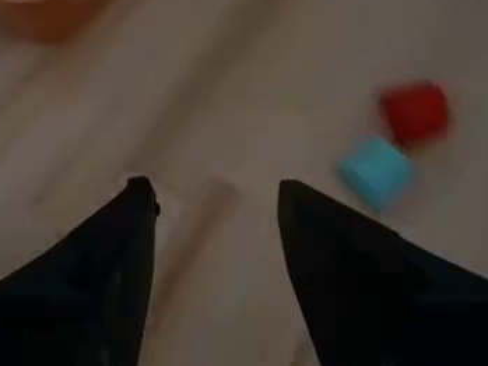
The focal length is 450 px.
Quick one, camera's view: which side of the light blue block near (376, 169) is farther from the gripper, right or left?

right

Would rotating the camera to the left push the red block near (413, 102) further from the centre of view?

yes

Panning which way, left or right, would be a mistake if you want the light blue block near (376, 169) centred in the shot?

left

